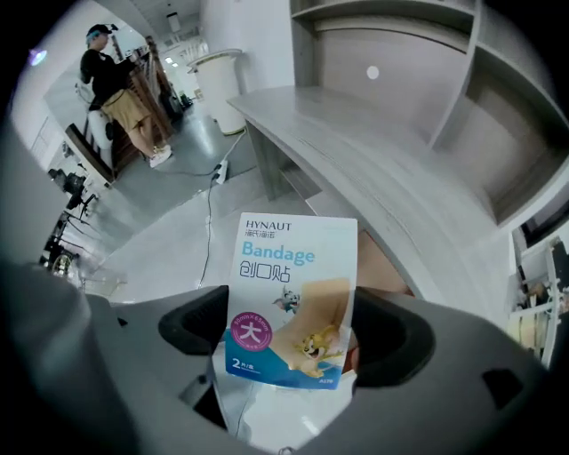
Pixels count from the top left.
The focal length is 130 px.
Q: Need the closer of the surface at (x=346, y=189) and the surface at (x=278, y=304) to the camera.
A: The surface at (x=278, y=304)
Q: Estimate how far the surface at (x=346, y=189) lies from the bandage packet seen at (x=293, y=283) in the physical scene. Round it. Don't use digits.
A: Twelve centimetres
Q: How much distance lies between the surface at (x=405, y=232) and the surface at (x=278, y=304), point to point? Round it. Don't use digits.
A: Fifteen centimetres
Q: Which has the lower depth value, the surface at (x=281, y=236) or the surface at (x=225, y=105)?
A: The surface at (x=281, y=236)
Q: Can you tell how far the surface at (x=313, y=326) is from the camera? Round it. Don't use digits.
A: Seven centimetres
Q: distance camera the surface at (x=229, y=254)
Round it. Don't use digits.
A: Ninety-five centimetres
